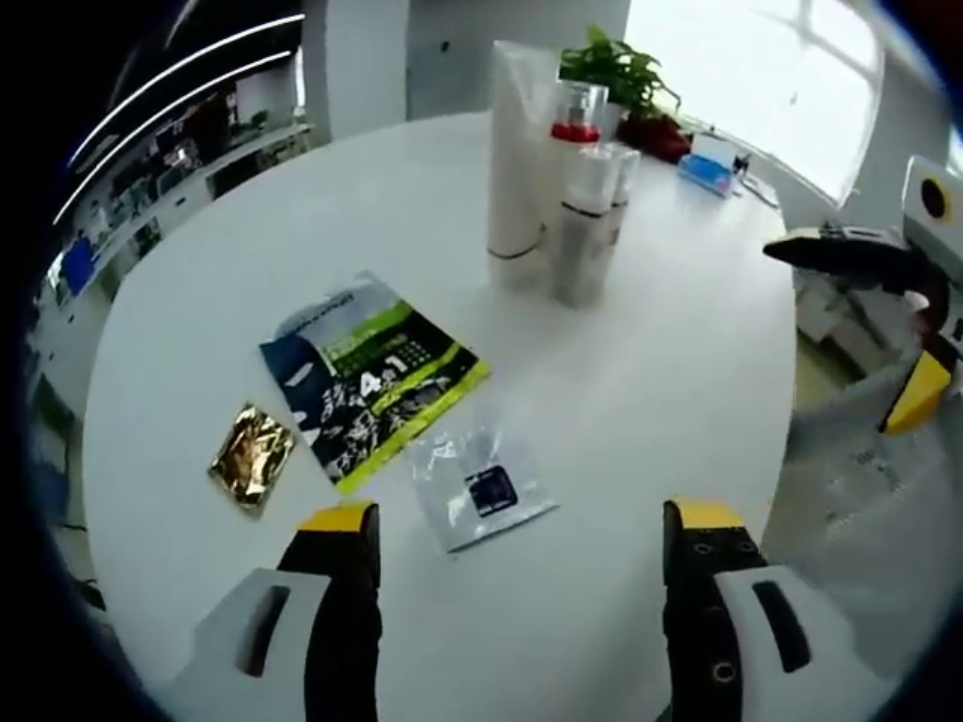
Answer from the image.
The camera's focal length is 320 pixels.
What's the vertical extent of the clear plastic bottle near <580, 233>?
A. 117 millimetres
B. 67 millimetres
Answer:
A.
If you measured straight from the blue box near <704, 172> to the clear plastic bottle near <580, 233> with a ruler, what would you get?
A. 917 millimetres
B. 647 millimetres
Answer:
B.
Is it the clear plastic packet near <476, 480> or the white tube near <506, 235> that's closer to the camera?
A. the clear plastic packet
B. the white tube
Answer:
A.
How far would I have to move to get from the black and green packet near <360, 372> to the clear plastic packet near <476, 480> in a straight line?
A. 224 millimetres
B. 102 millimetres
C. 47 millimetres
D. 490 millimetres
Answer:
B.
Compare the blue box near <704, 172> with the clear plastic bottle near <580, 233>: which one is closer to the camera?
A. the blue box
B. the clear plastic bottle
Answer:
B.
